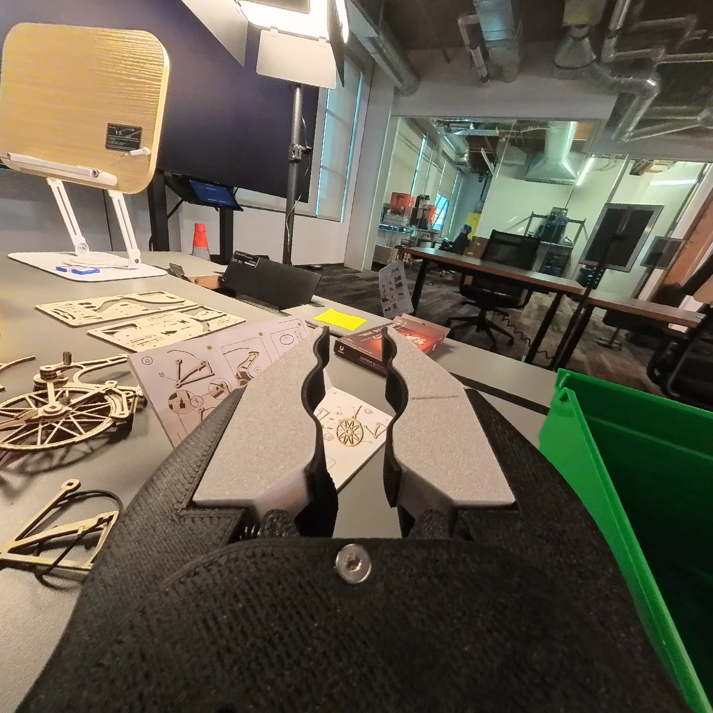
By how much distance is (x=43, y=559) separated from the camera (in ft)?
0.453

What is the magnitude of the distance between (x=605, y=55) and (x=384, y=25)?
2351 millimetres

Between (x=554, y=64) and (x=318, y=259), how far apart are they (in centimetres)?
378.5

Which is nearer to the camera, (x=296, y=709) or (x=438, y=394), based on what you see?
(x=296, y=709)

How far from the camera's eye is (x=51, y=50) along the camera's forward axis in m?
0.499

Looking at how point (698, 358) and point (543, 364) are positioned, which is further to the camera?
point (543, 364)

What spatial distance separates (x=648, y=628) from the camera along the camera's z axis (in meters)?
0.068

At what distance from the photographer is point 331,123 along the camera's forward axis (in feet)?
14.067

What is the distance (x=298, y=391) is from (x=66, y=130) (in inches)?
29.00

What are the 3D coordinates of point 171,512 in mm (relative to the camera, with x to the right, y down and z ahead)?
(-38, 32, 62)

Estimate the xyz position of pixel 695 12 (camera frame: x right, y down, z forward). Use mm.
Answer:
(3120, -3168, 2752)

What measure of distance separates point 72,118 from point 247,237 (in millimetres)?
3285

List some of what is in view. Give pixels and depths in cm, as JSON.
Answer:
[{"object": "green bin", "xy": [632, 471], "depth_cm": 19.9}]

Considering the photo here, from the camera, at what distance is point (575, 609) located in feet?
0.152

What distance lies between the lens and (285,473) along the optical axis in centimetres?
6.9

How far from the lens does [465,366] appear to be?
0.447 meters

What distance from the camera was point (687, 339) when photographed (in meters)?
1.403

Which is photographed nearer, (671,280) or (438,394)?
(438,394)
